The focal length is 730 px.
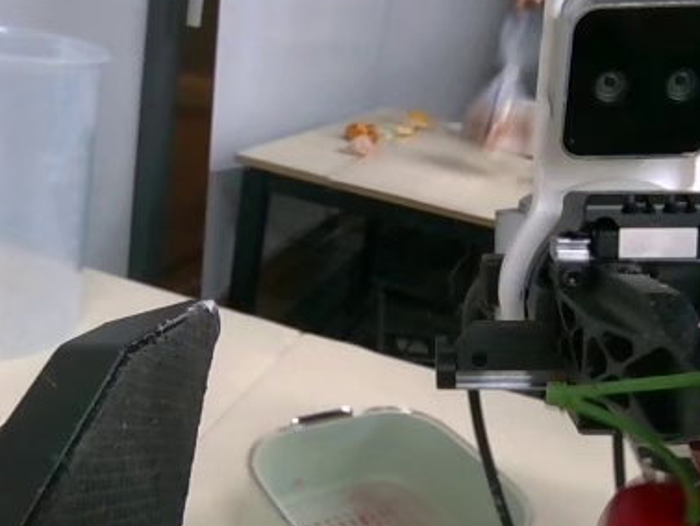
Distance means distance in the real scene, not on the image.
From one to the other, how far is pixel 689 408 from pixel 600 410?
2.2 centimetres

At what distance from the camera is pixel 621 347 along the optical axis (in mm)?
133

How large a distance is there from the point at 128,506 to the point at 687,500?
0.343ft

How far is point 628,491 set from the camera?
0.144 meters

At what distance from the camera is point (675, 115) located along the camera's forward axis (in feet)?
0.595

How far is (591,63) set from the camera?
17.8 cm

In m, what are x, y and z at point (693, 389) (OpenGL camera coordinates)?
(0.055, -0.020, -0.112)

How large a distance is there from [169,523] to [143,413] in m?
0.015

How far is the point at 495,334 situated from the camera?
0.586ft

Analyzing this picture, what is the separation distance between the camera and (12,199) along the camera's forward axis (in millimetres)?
621

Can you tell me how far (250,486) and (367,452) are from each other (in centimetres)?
12.1

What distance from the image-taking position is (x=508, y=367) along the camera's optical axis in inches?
6.86

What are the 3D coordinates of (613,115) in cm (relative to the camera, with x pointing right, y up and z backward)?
(6.8, 3.8, -18.4)

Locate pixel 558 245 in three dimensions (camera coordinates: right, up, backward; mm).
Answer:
(52, 4, -180)

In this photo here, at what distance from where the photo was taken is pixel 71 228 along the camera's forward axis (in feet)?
2.250

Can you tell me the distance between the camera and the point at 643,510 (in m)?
0.137

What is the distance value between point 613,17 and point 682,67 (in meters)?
0.022
